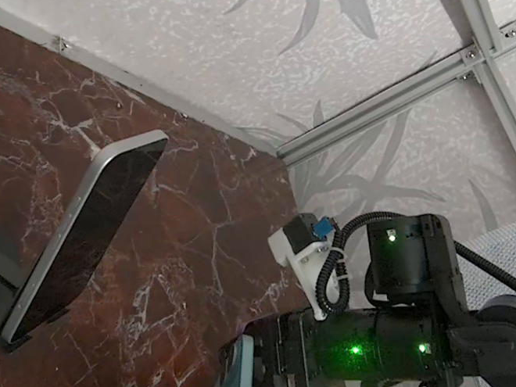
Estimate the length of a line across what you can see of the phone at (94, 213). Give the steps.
Physical span ≈ 15.5 cm
Opposite edges: (21, 344), (139, 134)
Span in pixels = √((139 − 21)² + (344 − 134)²) = 241 px
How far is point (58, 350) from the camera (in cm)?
40.1
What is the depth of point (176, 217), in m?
0.593
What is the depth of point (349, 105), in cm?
91.6
